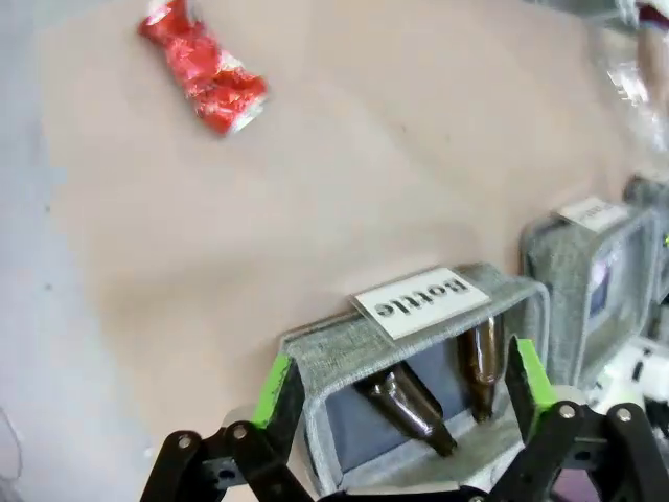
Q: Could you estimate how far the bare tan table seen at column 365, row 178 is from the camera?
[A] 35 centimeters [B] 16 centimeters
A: A
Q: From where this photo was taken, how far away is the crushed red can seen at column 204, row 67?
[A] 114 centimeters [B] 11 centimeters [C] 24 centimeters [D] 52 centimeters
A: C
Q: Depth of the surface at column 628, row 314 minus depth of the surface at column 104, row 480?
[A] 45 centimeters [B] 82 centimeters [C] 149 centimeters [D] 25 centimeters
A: D
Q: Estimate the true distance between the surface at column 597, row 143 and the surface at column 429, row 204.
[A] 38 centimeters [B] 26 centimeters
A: A
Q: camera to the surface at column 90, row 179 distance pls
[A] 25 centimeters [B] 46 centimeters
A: A
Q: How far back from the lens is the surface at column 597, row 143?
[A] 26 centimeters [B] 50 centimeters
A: B
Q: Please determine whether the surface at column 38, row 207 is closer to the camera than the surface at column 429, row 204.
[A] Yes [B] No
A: A
